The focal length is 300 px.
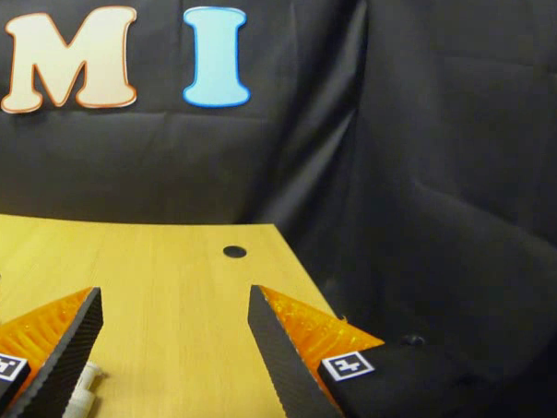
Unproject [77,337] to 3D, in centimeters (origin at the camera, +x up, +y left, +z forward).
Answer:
(-6.5, 7.5, 9.2)

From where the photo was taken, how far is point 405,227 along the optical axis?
81.3 centimetres

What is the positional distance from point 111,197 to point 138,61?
0.42m

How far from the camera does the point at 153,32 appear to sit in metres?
0.59

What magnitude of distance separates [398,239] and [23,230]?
104.0 centimetres

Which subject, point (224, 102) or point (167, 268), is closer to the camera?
point (167, 268)

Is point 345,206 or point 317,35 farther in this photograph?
point 345,206

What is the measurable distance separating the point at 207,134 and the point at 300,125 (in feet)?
0.93

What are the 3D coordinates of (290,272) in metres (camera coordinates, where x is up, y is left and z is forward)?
(-0.154, -0.033, 0.633)

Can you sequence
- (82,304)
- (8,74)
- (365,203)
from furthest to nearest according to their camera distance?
1. (365,203)
2. (8,74)
3. (82,304)

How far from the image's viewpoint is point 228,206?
2.777ft

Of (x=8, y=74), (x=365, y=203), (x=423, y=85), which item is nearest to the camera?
(x=8, y=74)

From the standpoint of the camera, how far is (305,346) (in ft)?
0.34

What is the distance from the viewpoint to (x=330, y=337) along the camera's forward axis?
0.370 ft

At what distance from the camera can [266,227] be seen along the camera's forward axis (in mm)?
832

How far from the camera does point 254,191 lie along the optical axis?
86.5 cm

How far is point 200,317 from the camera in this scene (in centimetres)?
46.1

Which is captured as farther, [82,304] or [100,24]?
[100,24]

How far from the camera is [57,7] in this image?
440 millimetres

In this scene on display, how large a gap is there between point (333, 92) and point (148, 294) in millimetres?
788

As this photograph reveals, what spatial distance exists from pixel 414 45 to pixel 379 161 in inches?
16.08

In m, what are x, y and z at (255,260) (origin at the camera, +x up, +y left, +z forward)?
(-0.131, 0.046, 0.663)

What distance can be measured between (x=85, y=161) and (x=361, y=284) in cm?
94.9
